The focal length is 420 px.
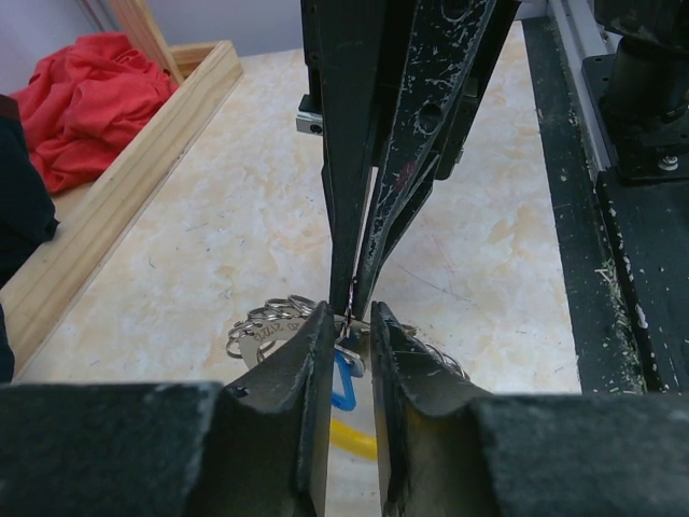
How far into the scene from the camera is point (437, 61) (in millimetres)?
125

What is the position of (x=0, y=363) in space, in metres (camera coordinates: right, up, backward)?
(-0.251, -0.075, -0.298)

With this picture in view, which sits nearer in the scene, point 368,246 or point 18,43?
point 368,246

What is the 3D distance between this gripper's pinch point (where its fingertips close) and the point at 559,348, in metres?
0.186

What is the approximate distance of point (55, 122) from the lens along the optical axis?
49.5 cm

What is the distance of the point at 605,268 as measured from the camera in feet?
1.044

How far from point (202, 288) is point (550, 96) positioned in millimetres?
419

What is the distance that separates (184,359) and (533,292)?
0.874 ft

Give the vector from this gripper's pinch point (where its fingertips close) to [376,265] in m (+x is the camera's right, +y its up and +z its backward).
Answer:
(0.009, 0.017, -0.005)

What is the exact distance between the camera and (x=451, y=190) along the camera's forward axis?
15.05 inches

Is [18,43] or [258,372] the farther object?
[18,43]

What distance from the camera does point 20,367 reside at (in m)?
0.347

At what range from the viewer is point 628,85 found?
0.358 meters

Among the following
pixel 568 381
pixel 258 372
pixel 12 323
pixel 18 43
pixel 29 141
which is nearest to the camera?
pixel 258 372

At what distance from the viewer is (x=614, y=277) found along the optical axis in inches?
12.28

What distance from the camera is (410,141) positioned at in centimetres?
13.9

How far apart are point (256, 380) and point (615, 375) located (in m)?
0.272

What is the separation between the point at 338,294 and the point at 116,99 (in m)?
0.463

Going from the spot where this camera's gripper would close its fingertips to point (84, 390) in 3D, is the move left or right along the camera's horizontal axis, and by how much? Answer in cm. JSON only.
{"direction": "left", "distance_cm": 2.3}

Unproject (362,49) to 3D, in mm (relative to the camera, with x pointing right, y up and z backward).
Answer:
(4, 63, -126)

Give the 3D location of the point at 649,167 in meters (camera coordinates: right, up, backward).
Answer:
(0.242, 0.074, -0.335)

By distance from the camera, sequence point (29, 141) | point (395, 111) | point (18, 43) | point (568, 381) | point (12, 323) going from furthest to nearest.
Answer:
point (18, 43), point (29, 141), point (12, 323), point (568, 381), point (395, 111)

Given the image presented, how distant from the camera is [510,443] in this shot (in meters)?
0.031

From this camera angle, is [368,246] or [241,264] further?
[241,264]

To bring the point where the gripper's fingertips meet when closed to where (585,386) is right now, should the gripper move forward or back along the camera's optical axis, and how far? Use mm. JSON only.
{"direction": "forward", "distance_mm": 119}

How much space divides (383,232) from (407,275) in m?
0.188

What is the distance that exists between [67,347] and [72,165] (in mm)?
243
